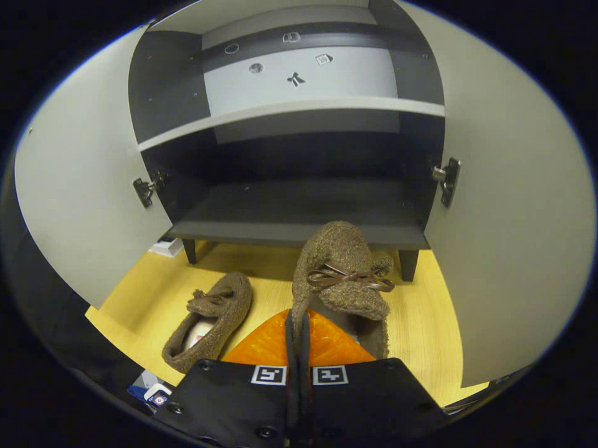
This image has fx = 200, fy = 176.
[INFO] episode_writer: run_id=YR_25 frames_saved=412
depth from camera for the brown fuzzy shoe located at 342,274
[centimetres] Answer in JSON.
Answer: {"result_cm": 14.0}
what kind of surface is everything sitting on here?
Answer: A light yellow wood-look surface
Along the viewing direction, how far away is the surface at 151,218, in centimetres? Answer in JSON.
Answer: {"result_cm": 28.7}
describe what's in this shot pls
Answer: A fisheye wrist view shows a gripper with orange fingers at a brown fuzzy shoe with a bow, with a similar shoe to the left and an open two-door cabinet behind them.
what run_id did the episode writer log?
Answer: The logged run_id is YR_25.
how far away is the wooden floor located at 146,292 from the camera in this shot
[centimetres] Answer in JSON.
Answer: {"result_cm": 33.7}
Compute the depth of the dark bottom shelf located at 302,214 in camera coordinates. [centimetres] Answer in JSON.
Answer: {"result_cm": 32.4}
